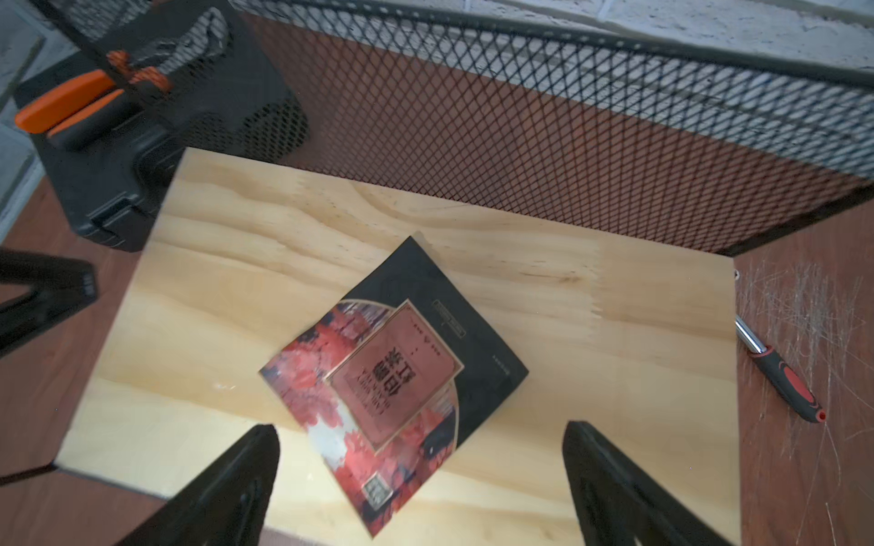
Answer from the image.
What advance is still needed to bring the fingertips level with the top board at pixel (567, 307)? 0.059 metres
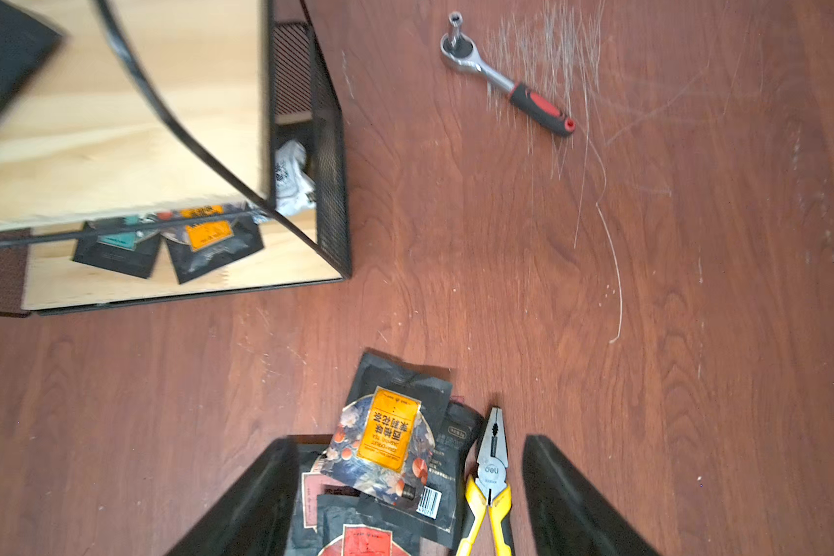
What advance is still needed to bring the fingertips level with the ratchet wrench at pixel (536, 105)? 0.276 metres
